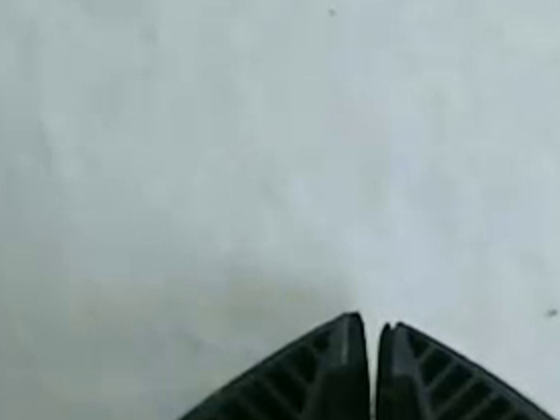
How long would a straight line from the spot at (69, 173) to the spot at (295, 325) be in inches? about 1.7 inches
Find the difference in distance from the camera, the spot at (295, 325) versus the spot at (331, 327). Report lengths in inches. about 0.8 inches
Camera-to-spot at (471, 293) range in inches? about 5.9 inches
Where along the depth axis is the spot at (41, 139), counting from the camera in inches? about 6.1 inches
